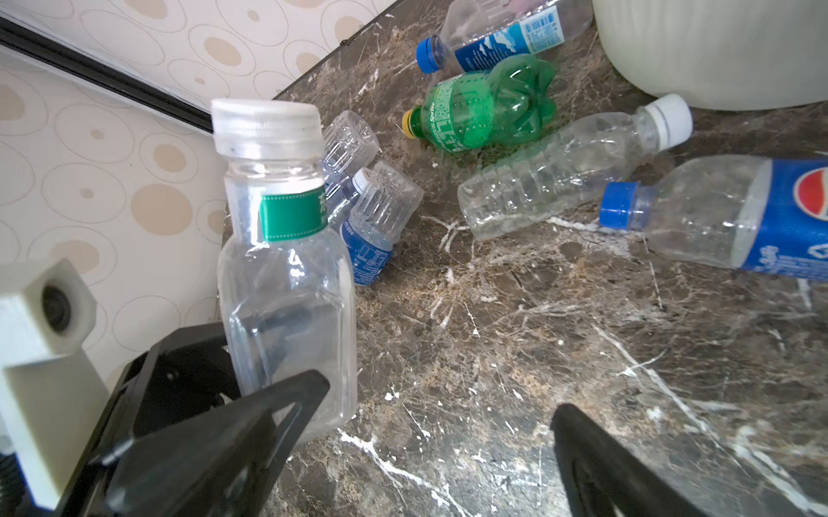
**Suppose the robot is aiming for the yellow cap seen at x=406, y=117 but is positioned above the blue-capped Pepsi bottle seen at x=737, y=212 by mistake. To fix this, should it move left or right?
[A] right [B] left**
B

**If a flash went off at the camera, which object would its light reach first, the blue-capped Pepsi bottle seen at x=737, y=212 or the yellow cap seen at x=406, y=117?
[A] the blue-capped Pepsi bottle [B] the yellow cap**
A

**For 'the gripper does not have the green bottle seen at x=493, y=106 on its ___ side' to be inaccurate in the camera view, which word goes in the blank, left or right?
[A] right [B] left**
A

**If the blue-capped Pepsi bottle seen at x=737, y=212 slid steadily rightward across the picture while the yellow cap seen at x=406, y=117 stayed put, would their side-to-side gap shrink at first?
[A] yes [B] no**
B

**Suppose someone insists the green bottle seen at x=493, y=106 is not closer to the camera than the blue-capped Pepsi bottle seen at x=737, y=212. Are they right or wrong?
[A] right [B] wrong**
A

